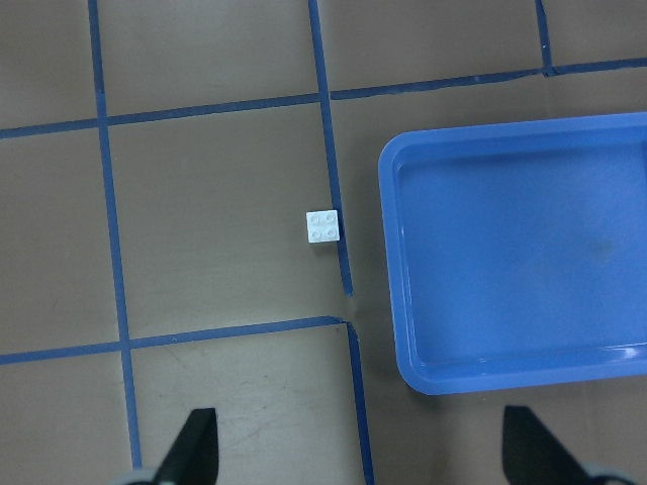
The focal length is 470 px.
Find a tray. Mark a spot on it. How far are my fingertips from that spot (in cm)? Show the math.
Where the fingertips would meet: pixel (362, 412), depth ≈ 16.0 cm
Tray: pixel (516, 221), depth ≈ 50.3 cm
Forward = object depth - fingertip depth = 50.3 - 16.0 = 34.3 cm
Right of the fingertips ≈ 19.1 cm
Down from the fingertips ≈ -8.0 cm
Straight-line distance = sqrt(forward^2 + right^2 + down^2) = sqrt(34.3^2 + 19.1^2 + (-8.0)^2) = 40.1 cm
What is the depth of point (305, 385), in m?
0.496
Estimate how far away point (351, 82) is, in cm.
51.0
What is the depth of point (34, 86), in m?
0.508
